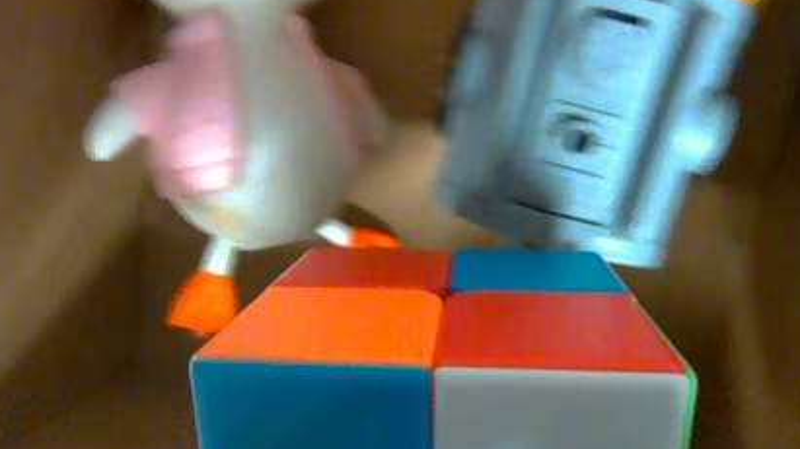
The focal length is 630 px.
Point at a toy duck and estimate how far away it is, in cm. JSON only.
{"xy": [257, 117], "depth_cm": 14.3}
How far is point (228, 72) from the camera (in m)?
0.142
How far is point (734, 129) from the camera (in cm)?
17.0
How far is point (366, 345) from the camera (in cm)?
6.7
